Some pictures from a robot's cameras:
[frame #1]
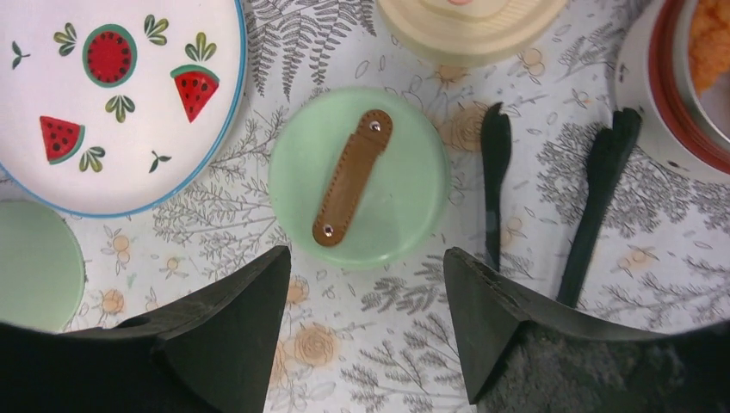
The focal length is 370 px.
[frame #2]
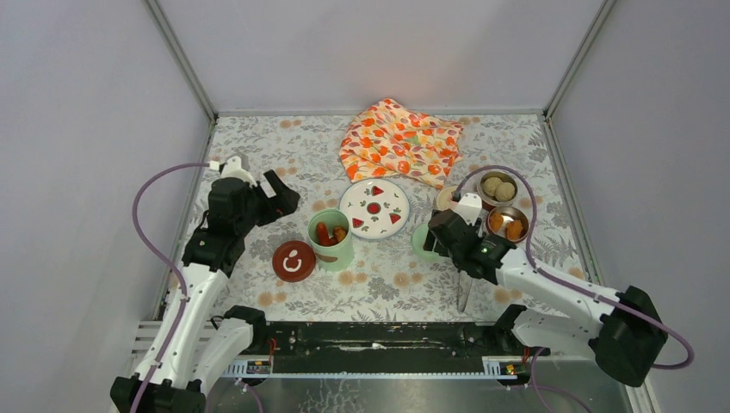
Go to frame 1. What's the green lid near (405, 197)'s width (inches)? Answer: 4.1
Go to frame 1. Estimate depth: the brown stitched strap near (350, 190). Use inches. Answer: 7.8
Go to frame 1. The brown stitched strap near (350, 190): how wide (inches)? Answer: 0.7
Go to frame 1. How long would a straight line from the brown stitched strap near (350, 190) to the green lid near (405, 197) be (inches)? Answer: 1.2
